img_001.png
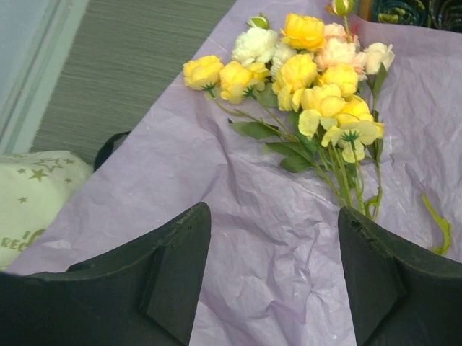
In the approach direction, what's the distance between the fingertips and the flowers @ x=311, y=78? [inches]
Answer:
around 9.0in
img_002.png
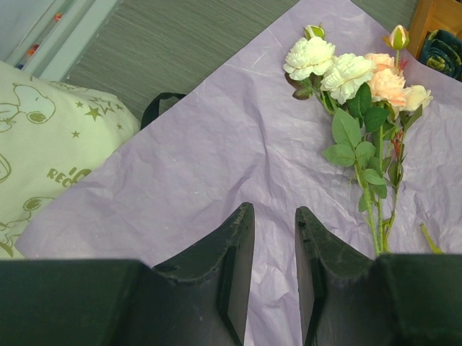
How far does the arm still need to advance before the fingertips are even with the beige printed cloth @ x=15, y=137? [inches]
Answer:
around 3.8in
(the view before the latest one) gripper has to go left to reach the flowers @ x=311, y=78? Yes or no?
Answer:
no
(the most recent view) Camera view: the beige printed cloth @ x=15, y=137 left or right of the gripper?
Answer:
left
